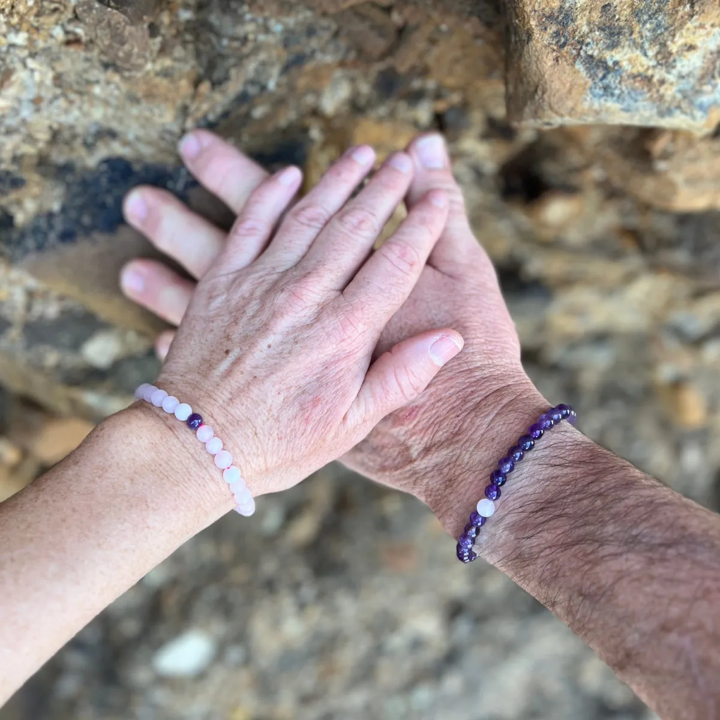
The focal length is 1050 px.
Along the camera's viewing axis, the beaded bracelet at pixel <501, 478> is 391 mm out.
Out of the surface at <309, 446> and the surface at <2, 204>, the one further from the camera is the surface at <2, 204>.
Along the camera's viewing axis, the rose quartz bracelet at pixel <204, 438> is 389 mm out.
